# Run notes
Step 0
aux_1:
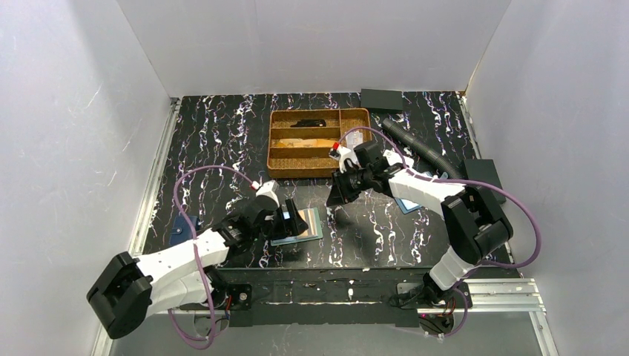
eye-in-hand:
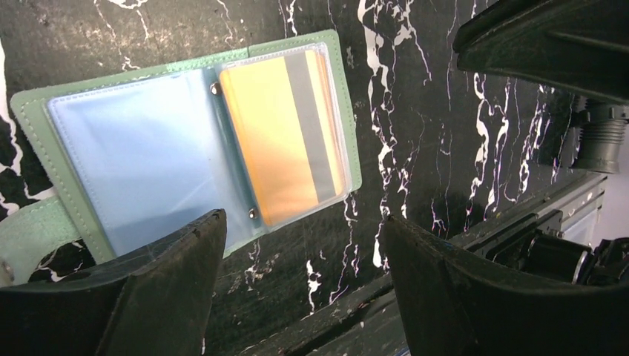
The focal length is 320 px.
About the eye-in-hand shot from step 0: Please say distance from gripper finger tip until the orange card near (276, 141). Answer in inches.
1.9 inches
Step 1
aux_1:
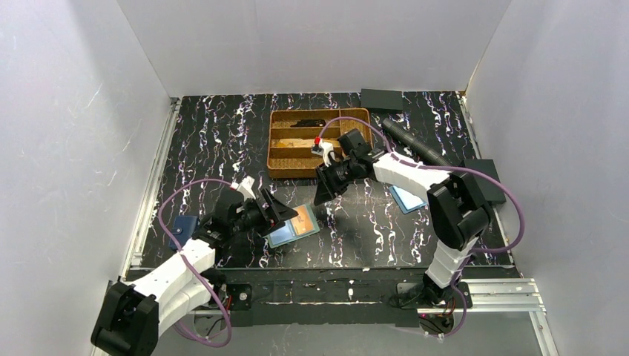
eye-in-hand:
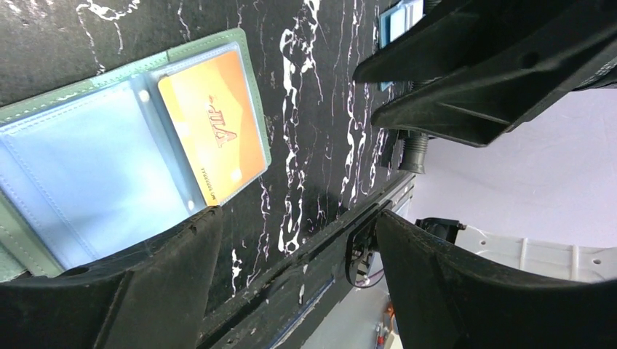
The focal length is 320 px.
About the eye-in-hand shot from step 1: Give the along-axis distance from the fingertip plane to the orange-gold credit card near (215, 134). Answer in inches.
2.3 inches
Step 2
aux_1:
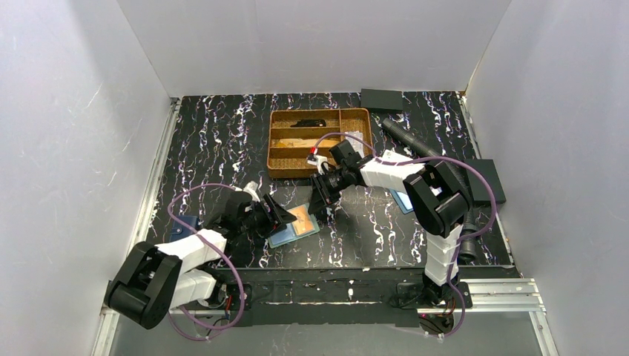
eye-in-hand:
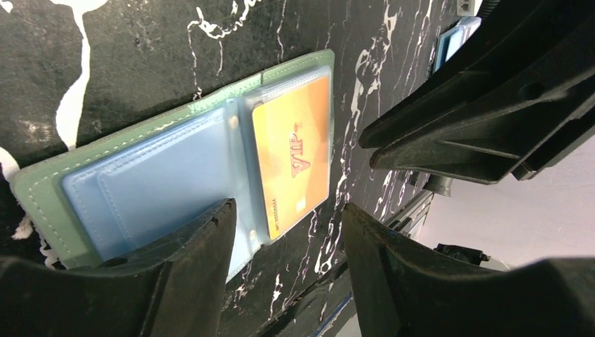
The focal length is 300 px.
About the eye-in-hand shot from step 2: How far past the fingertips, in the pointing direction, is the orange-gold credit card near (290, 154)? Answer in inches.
1.2 inches
